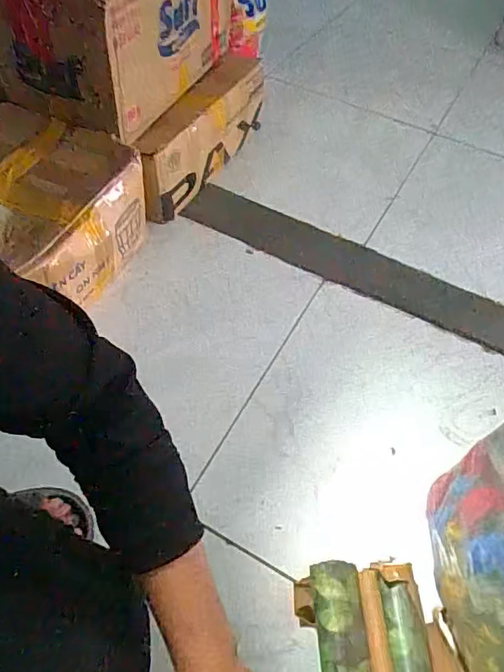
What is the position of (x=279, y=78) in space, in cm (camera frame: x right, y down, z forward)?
(7.7, -71.6, 139.0)

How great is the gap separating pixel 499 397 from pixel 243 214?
631 millimetres

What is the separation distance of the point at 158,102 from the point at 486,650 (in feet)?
3.305

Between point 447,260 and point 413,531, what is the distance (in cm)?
73.0

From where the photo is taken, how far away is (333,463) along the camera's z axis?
0.782 metres

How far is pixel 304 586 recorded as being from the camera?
664mm

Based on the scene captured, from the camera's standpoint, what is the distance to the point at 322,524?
721 millimetres

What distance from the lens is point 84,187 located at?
2.714ft

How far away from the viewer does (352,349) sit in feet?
2.980

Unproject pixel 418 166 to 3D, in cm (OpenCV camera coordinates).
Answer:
(42.5, -43.6, 129.4)

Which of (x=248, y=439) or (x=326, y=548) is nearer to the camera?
(x=326, y=548)

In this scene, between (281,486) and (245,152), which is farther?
(245,152)

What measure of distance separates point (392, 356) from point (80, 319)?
0.665 m

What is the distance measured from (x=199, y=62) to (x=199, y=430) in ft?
2.705

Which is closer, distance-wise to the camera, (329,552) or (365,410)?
(329,552)

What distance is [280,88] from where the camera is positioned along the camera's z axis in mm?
1416

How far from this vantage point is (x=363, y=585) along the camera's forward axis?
0.652 metres

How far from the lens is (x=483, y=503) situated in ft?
1.975

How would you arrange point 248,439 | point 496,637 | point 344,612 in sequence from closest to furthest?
point 496,637, point 344,612, point 248,439

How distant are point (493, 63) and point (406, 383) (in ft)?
4.201

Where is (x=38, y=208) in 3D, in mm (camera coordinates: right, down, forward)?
(-338, -204, 813)

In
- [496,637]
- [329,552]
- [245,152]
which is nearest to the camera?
[496,637]

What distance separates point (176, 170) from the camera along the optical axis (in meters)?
0.989
